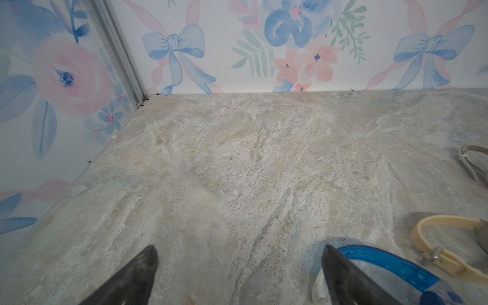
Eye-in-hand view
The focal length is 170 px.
**Question:** How far must the arm move sideways so the gripper is aligned with the blue watch? No need to be exact.
**Answer:** right 146 millimeters

**Question:** How far away does the blue watch sit from the point where this was shot? No need to be exact.
**Answer:** ~126 millimeters

